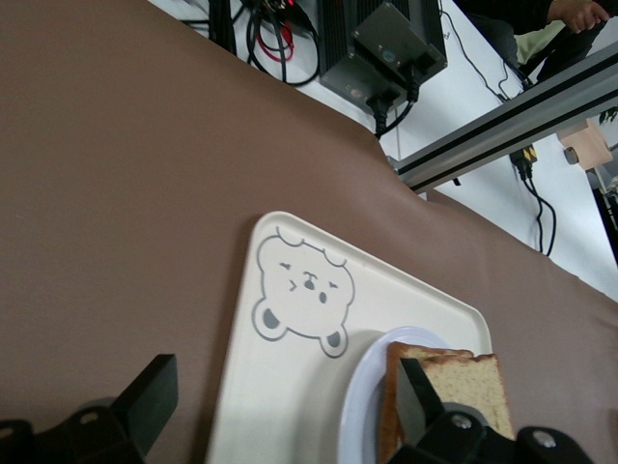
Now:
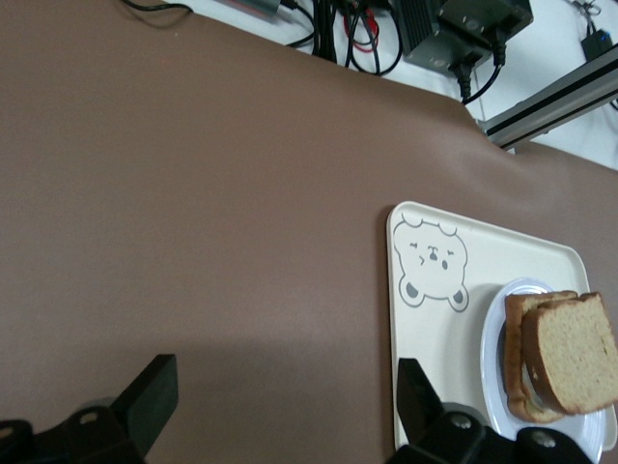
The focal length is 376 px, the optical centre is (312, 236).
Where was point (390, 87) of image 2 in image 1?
[294, 96]
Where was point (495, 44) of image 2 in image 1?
[409, 80]
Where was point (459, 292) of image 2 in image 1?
[336, 333]
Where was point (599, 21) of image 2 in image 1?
hidden
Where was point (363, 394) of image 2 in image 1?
[161, 449]
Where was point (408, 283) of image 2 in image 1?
[268, 310]
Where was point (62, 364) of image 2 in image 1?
out of view
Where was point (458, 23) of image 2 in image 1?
[374, 51]
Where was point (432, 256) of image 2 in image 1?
[307, 284]
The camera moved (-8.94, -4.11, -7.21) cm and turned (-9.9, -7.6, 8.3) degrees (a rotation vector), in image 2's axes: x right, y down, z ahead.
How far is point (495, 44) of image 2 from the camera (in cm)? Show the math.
In image 1: (409, 80)
Lens distortion: small
Corrected for the turn = (409, 80) rotated by (9.9, 7.6, -8.3) degrees = (445, -31)
Disparity in y = -31 - 44 = -75 px
Pixels from centre = -31 - 236 = -267 px
Depth = (focal length * move down - pixels from centre * move ahead) / disparity = (376 * (-4.11) - (-267) * (-7.21)) / (-75) = (-1545.36 - 1925.07) / (-75) = -3470.43 / (-75) = 46.3 cm
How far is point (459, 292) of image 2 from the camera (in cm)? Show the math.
In image 1: (336, 333)
Lens distortion: small
Corrected for the turn = (336, 333) rotated by (9.9, 7.6, -8.3) degrees = (394, 259)
Disparity in x = 394 - 459 = -65 px
Pixels from centre = 394 - 312 = 82 px
Depth = (focal length * move right - pixels from centre * move ahead) / disparity = (376 * (-8.94) - 82 * (-7.21)) / (-65) = (-3361.44 - (-591.22)) / (-65) = -2770.22 / (-65) = 42.6 cm
